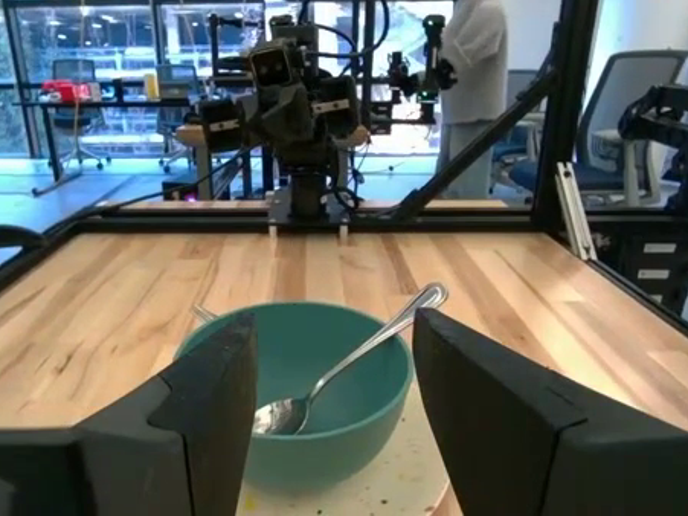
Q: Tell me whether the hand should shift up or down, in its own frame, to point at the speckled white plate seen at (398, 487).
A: In the gripper's frame, the vertical direction toward the speckled white plate seen at (398, 487) is down.
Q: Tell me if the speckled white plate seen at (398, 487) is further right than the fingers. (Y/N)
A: Y.
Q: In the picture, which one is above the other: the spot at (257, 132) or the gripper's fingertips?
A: In the picture, the spot at (257, 132) is above the gripper's fingertips.
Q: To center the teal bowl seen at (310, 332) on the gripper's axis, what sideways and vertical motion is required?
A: To line the gripper up with the teal bowl seen at (310, 332) in its own frame, it should move 0.7 cm to the right and 13.4 cm down.
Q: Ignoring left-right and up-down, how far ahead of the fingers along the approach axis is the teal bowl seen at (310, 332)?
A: Projected onto the approach axis, the distance from the fingertips to the teal bowl seen at (310, 332) comes to 23.4 cm.
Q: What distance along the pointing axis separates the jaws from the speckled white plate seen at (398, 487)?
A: The forward offset of the speckled white plate seen at (398, 487) from the gripper's fingertips along the gripper's pointing direction is 13.5 cm.
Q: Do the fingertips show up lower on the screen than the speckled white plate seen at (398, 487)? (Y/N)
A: N.
